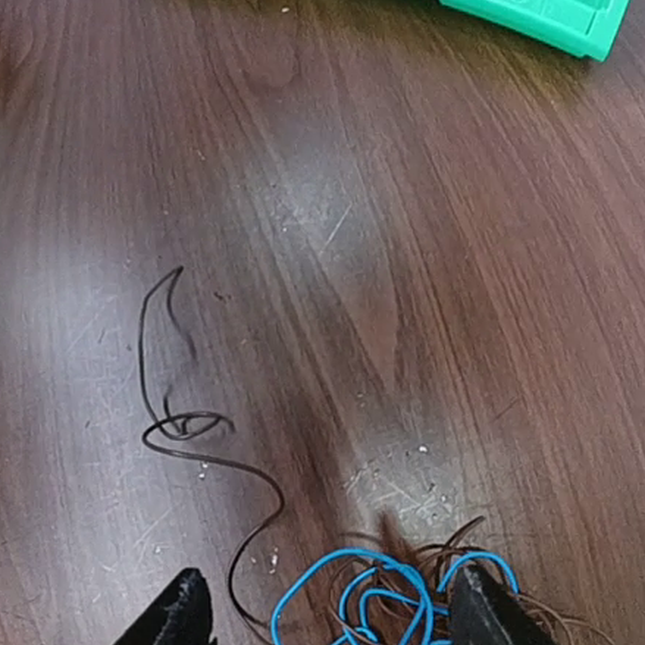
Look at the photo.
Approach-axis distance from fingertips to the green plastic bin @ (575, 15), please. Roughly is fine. About 21 centimeters.
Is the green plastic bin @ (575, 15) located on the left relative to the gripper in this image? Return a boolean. False
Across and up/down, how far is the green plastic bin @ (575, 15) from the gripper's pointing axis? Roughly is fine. Right 14 centimeters; up 16 centimeters.
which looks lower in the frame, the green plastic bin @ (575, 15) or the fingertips The fingertips.
